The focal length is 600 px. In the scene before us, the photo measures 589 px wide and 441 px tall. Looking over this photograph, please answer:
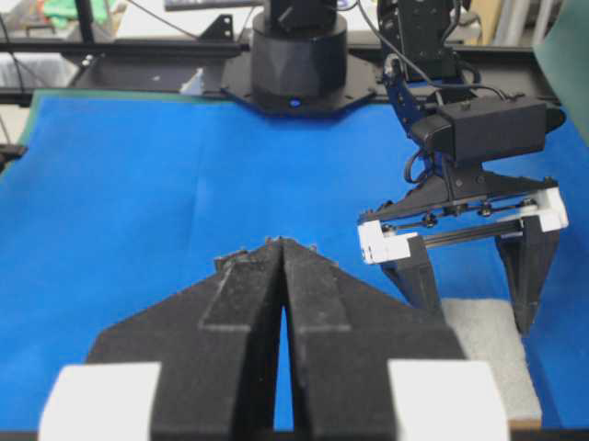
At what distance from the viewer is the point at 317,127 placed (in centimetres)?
72.3

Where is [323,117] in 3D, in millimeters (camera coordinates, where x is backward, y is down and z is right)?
(-742, -139, 41)

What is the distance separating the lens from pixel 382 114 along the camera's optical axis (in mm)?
756

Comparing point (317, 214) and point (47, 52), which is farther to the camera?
point (47, 52)

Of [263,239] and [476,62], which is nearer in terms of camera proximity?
[263,239]

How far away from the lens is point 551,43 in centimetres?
83.5

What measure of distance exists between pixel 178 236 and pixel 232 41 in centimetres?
44.0

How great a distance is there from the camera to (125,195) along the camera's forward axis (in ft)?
1.977

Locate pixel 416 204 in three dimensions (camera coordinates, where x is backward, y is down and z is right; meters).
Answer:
(-0.389, -0.016, 0.082)

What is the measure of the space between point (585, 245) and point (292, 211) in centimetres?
28.2

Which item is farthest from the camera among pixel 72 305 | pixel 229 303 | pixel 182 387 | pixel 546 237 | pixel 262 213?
pixel 262 213

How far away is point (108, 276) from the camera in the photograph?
512mm

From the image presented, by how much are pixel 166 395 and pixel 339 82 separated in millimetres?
733

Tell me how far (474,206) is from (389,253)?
65mm

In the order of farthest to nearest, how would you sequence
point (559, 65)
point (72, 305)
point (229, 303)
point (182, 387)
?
point (559, 65)
point (72, 305)
point (229, 303)
point (182, 387)

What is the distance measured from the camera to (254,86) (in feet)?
2.523

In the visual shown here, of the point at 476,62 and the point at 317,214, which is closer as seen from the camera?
the point at 317,214

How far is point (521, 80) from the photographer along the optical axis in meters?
0.857

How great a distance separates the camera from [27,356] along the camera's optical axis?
44.4 centimetres

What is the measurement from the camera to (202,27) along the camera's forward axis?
3.324ft

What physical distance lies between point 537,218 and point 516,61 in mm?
611

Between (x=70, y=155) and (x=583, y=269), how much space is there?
53.3 centimetres

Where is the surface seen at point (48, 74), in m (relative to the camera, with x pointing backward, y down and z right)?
(-0.883, -0.229, -0.358)
